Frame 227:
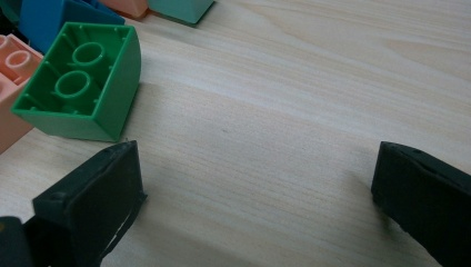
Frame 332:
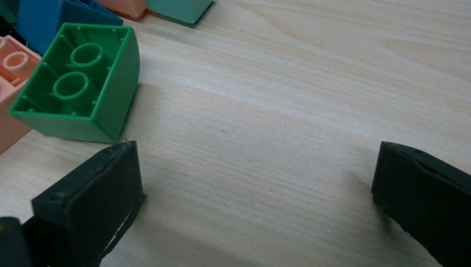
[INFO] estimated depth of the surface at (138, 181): 81 mm.
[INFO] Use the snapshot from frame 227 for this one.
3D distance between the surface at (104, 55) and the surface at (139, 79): 24 mm.
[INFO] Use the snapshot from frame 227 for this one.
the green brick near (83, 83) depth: 100 mm.
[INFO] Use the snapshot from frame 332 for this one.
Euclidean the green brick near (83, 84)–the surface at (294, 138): 92 mm.
